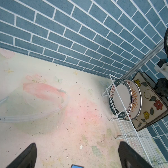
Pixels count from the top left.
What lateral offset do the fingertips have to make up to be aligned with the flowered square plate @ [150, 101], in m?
right by 0.323 m
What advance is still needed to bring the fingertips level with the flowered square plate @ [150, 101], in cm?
around 28.2 cm
